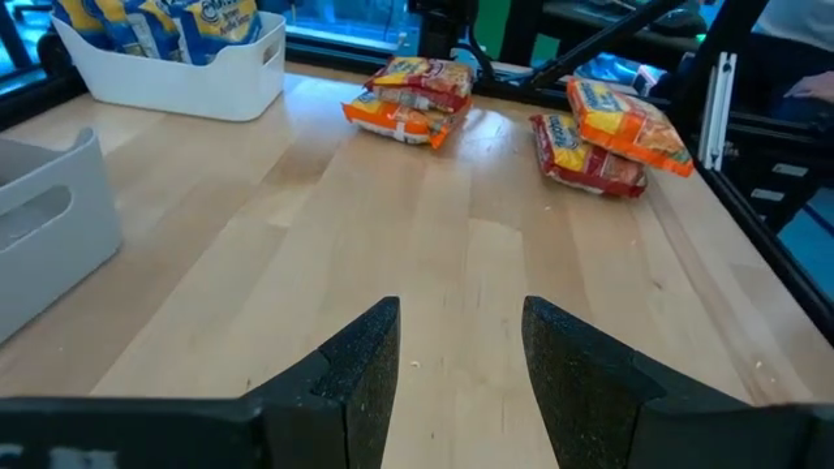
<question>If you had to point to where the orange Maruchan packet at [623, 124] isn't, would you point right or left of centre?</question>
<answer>left</answer>
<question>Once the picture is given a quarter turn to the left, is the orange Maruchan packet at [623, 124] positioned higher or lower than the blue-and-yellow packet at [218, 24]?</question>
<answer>higher</answer>
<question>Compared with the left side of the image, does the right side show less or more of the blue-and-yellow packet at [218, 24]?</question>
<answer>less</answer>
